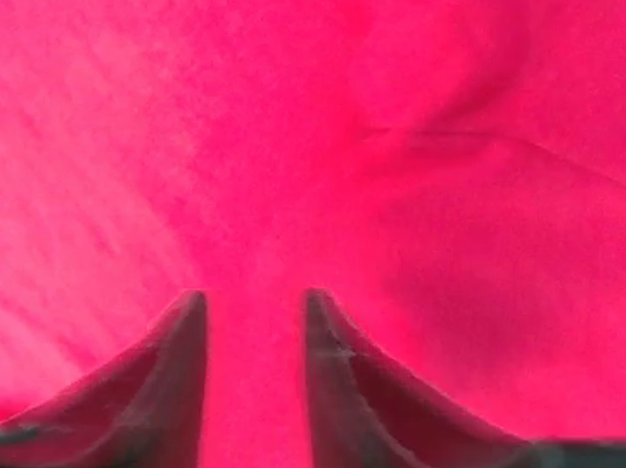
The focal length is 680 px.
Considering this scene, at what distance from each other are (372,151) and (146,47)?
7.4 cm

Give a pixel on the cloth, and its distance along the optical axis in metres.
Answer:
(410,50), 0.181 metres

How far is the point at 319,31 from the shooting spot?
0.605 ft

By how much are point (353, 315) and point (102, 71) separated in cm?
10.8

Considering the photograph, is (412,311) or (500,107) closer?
(500,107)

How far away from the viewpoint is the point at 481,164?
0.187 metres

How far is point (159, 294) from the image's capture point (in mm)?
228

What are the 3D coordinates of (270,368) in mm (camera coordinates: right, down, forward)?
(-14, 45, 227)

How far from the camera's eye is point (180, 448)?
0.096 metres

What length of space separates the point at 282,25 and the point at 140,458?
145mm

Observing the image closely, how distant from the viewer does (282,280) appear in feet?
0.703

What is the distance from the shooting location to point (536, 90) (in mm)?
176

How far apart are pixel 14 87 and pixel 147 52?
0.166 feet

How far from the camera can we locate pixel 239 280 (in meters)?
0.218

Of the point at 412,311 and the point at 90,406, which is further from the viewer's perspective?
the point at 412,311

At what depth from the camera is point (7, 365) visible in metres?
0.257

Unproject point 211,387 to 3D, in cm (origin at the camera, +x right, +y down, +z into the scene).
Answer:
(-3.5, 5.3, 23.6)

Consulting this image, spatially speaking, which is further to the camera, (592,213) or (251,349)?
(251,349)
